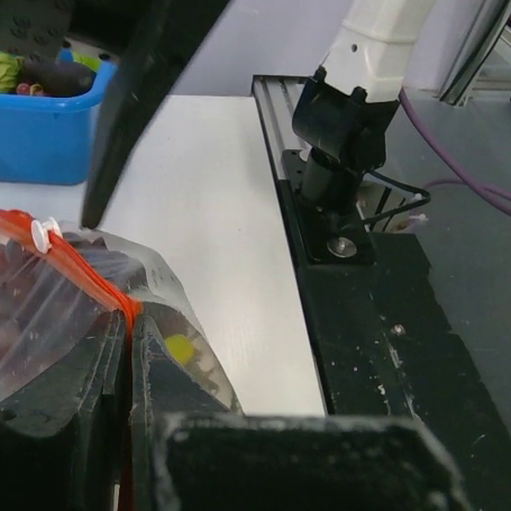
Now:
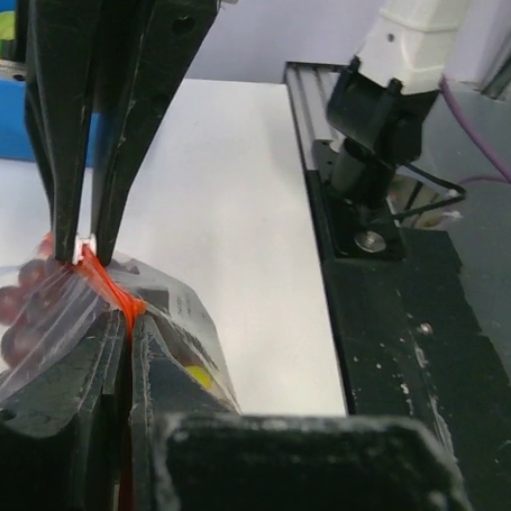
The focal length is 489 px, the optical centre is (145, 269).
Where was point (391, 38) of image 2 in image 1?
[354, 48]
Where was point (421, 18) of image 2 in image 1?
[383, 29]
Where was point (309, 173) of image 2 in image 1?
[280, 183]
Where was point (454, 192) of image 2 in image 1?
[419, 196]
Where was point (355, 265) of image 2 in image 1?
[328, 271]
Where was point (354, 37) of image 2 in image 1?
[319, 50]
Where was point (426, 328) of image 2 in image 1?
[399, 329]
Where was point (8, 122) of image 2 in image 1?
out of view
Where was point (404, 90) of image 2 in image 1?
[368, 98]
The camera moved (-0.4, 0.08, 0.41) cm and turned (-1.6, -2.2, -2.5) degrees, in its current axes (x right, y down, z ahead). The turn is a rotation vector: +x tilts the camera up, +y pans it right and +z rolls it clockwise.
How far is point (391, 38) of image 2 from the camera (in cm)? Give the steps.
In image 1: (354, 48)
Lens distortion: small
With the camera's turn undone = (354, 48) rotated by (1.6, 2.2, 2.5) degrees = (390, 37)
Parallax in x = 390 - 391 = -1 px, too small to triangulate
Estimated depth ≈ 41.3 cm
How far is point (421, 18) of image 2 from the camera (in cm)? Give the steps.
In image 1: (383, 29)
Lens distortion: small
With the camera's turn undone = (383, 29) rotated by (1.6, 2.2, 2.5) degrees = (421, 18)
Parallax in x = 421 - 421 = 0 px, too small to triangulate
Estimated depth ≈ 38.7 cm
